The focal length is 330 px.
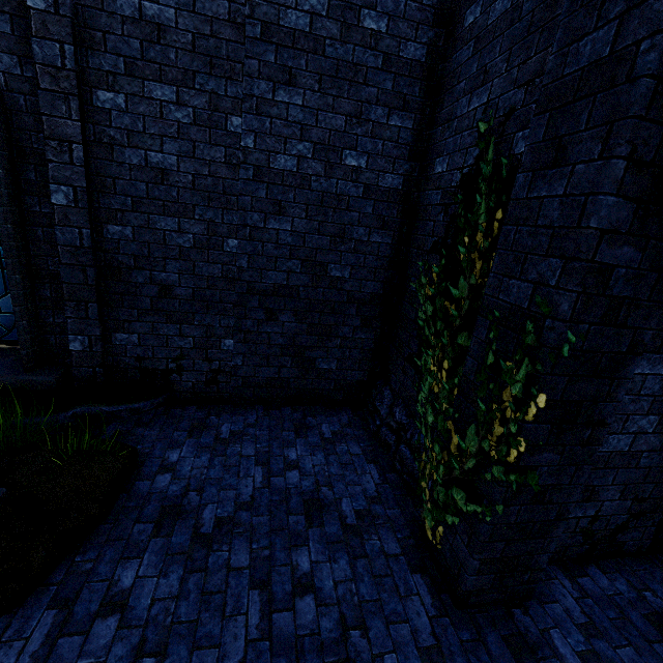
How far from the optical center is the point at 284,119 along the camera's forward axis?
428 centimetres

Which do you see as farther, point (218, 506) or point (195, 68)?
point (195, 68)

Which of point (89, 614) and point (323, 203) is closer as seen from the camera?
point (89, 614)

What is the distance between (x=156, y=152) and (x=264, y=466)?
13.7ft

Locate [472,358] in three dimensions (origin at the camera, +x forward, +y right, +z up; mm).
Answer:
(2883, 1230, -239)

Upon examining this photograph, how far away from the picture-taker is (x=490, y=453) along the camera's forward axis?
2.55 meters

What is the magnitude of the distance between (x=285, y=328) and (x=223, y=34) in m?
3.73

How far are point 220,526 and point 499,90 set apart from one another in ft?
16.8

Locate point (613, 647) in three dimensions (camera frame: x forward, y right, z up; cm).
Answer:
(277, 236, -265)

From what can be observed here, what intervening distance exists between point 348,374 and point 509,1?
4.83 m

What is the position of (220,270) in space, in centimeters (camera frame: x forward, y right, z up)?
(475, -160, 87)

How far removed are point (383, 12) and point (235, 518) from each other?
616cm

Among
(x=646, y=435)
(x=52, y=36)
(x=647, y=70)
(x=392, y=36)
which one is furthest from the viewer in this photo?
(x=392, y=36)

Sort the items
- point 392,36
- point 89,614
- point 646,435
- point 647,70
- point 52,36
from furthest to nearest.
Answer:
point 392,36, point 52,36, point 646,435, point 89,614, point 647,70

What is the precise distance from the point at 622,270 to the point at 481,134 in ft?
7.23

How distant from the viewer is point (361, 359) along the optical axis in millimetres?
5637

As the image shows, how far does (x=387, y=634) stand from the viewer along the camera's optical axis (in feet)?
8.70

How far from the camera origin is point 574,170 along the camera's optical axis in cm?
204

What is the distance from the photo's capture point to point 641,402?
287cm

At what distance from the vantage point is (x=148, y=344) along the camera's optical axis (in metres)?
4.91

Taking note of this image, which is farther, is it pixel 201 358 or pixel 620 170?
pixel 201 358

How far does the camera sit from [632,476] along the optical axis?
3.19m

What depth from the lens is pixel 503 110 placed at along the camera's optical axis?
3125mm
